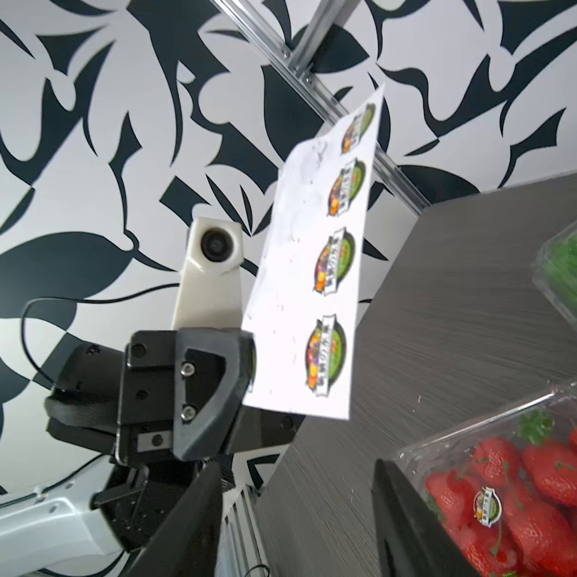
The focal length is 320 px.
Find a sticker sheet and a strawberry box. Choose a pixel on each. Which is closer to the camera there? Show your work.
Sticker sheet: pixel (300, 313), depth ~ 11.1 cm
Strawberry box: pixel (547, 487), depth ~ 24.6 cm
Comparison: 11.1 < 24.6
Closer: sticker sheet
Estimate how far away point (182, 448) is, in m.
0.163
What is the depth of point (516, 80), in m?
0.442
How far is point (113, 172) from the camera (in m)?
0.575
